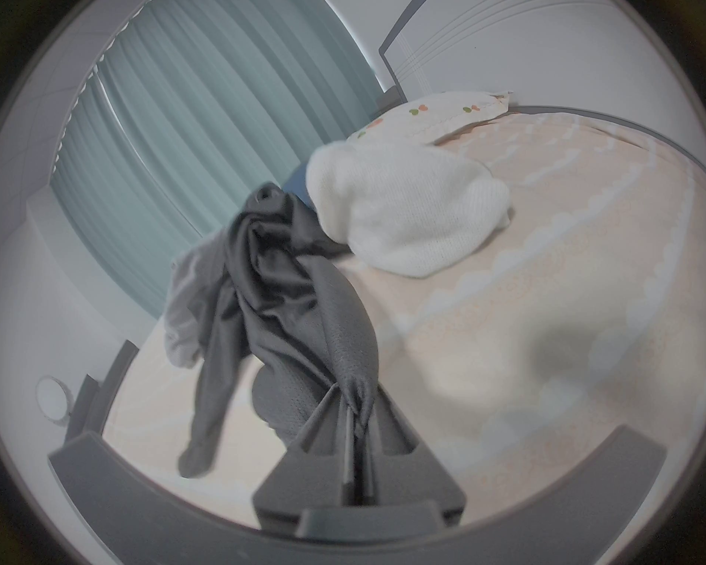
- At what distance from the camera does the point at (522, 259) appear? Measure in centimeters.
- The range from the camera to the point at (522, 259) is 9.2 cm.
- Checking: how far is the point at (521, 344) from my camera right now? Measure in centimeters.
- In camera coordinates, the point at (521, 344) has a depth of 6.7 cm.
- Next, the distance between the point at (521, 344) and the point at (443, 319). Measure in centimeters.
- The distance separating the point at (521, 344) and the point at (443, 319) is roughly 4.1 cm.
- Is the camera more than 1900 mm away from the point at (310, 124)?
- no
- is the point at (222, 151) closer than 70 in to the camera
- yes
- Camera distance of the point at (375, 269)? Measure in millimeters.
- The estimated depth of the point at (375, 269) from the camera is 158 mm.
